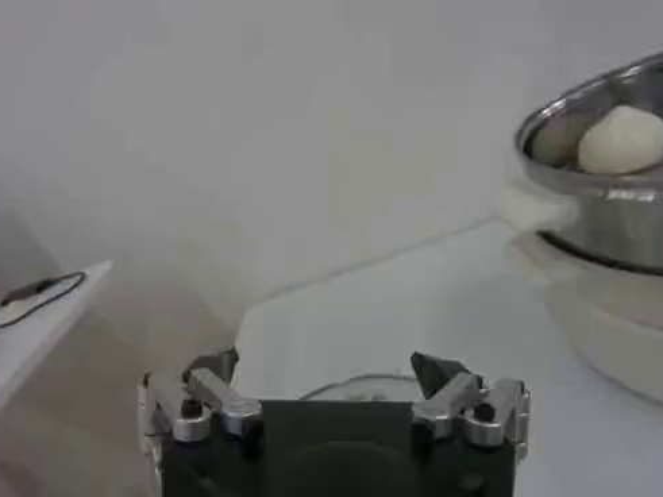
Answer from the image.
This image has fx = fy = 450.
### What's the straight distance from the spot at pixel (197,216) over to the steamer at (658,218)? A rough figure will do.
66 cm

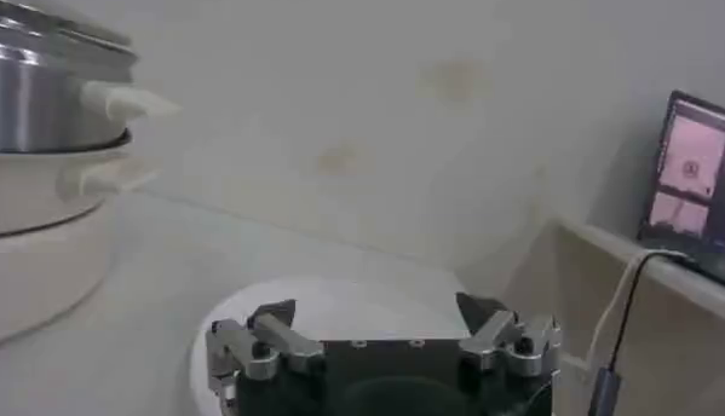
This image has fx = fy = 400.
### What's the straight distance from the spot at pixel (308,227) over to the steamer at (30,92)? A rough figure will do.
48 cm

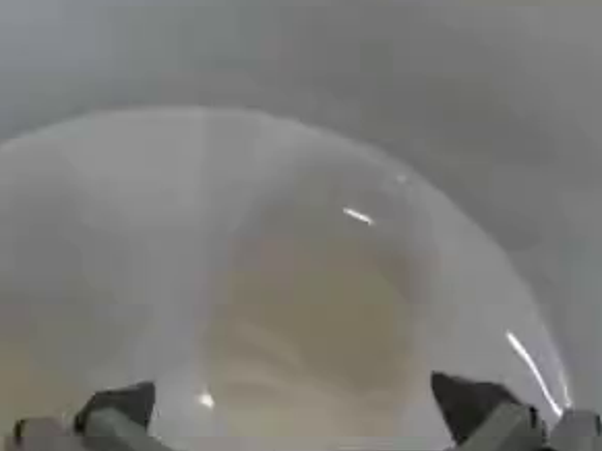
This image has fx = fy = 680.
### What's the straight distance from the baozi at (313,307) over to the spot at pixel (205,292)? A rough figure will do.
4 cm

